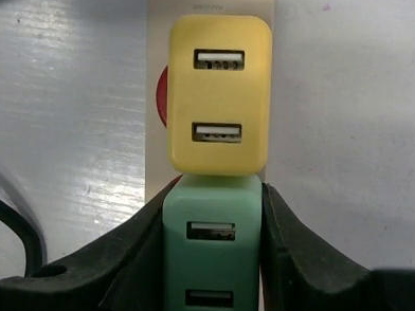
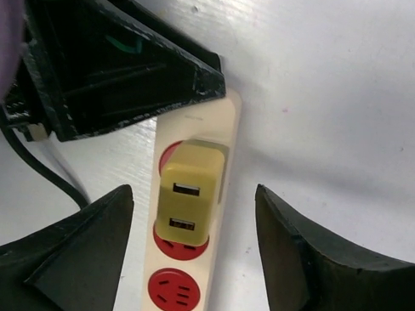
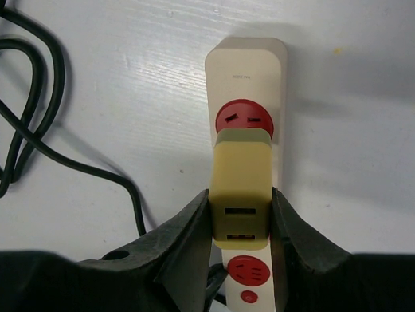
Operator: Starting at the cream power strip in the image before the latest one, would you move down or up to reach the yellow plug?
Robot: up
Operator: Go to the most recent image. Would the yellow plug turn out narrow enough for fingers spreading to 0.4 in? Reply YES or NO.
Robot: NO.
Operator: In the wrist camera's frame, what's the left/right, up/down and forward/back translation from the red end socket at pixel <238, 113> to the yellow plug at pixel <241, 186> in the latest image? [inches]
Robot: 0.2 right; 1.5 down; 2.4 back
